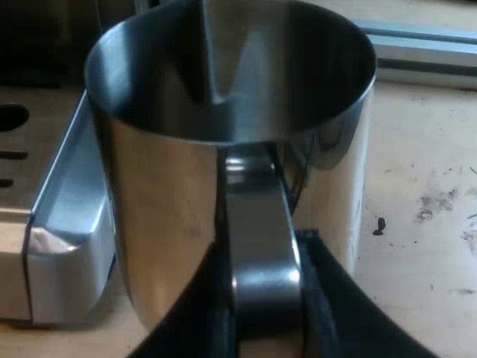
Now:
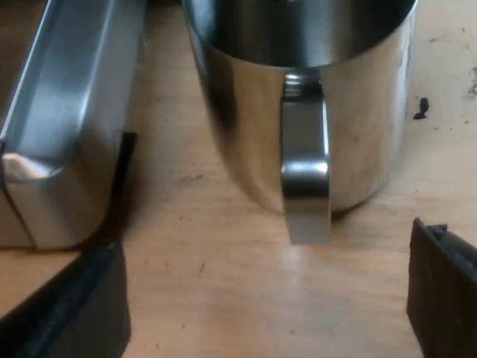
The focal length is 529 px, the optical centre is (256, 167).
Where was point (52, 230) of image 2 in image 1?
[56, 302]
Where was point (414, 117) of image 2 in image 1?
[373, 233]
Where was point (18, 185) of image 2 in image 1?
[39, 257]
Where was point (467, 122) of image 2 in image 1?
[415, 241]
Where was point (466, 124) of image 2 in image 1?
[415, 244]
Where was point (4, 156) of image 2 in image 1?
[32, 229]
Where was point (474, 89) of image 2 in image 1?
[422, 215]
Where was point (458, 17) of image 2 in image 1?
[408, 155]
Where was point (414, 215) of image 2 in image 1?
hidden
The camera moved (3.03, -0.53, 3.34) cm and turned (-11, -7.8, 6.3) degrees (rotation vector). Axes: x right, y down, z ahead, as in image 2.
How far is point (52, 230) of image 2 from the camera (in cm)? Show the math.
Same point in image 1: (56, 302)
Lens distortion: small
Without the rotation = (56, 302) rotated by (11, 7.8, -6.3) degrees = (149, 210)
Disparity in x = 149 - 52 = 97 px
Pixels from centre = 149 - 256 = -107 px
Depth = (focal length * move right - pixels from centre * move ahead) / disparity = (529 * 3.03 - (-107) * 3.34) / 97 = (1602.87 - (-357.38)) / 97 = 1960.25 / 97 = 20.2 cm
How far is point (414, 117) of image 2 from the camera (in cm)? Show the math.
Same point in image 1: (373, 233)
Lens distortion: small
Without the rotation = (373, 233) rotated by (11, 7.8, -6.3) degrees = (452, 114)
Disparity in x = 452 - 414 = 38 px
Pixels from centre = 452 - 256 = 196 px
Depth = (focal length * move right - pixels from centre * move ahead) / disparity = (529 * 3.03 - 196 * 3.34) / 38 = (1602.87 - 654.64) / 38 = 948.23 / 38 = 25.0 cm
